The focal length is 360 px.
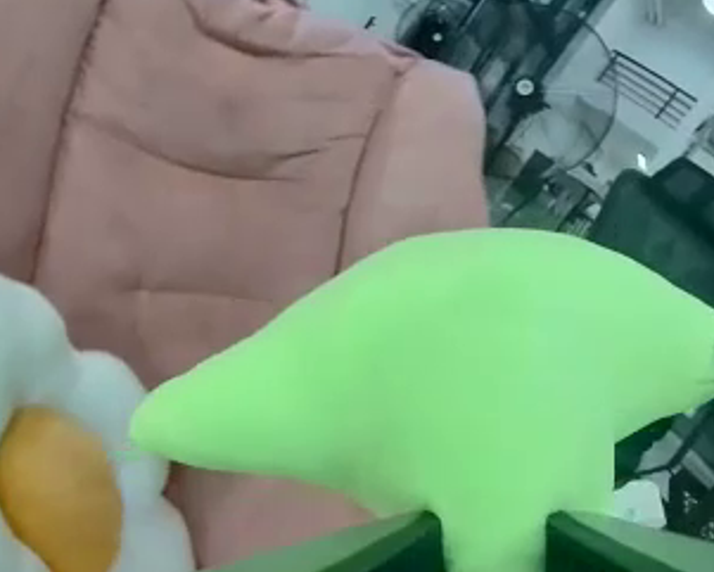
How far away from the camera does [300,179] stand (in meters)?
0.463

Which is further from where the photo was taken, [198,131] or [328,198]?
[328,198]

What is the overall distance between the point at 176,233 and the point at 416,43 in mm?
4195

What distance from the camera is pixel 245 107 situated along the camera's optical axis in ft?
1.341

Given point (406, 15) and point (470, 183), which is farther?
point (406, 15)

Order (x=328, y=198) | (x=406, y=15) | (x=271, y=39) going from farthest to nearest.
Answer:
(x=406, y=15) > (x=328, y=198) > (x=271, y=39)

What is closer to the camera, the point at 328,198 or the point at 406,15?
the point at 328,198

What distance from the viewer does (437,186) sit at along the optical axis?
444 mm

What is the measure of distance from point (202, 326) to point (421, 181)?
1.013ft

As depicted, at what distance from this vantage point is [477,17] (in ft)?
13.482

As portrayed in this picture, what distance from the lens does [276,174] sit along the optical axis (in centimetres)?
45.4

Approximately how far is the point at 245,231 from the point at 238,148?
3.72 inches

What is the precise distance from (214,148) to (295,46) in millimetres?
145

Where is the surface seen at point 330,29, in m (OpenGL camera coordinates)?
(-0.051, 0.316, -0.424)

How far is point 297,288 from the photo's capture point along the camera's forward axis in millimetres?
462

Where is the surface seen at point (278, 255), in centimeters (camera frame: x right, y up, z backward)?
(-9.5, 3.8, -45.9)

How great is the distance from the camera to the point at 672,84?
4378mm

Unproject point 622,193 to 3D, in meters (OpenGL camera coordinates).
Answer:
(0.775, 0.318, -0.880)

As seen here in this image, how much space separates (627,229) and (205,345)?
109.2 centimetres

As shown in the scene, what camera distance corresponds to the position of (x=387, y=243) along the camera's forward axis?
44.6 cm

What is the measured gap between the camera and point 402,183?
45.5 cm

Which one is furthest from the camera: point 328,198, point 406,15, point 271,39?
point 406,15

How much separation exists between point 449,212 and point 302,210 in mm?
182
